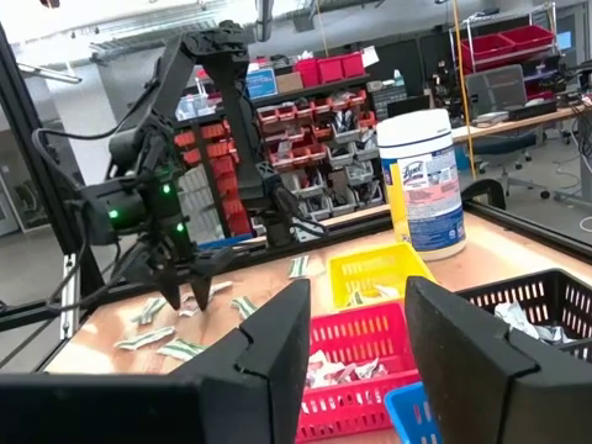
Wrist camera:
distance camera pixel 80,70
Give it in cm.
449.7 centimeters.
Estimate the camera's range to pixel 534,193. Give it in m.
3.109 meters.
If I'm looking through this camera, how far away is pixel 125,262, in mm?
536 millimeters.
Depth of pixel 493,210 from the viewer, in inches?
27.1 inches.
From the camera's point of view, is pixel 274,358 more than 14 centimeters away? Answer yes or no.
No.
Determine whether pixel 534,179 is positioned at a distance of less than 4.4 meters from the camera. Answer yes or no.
Yes.
